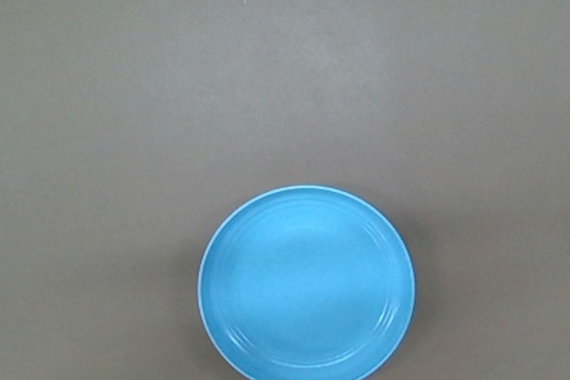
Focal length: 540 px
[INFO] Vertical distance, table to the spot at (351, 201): 2 cm.
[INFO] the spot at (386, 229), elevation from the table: 2 cm.
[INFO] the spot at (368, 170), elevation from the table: 0 cm.
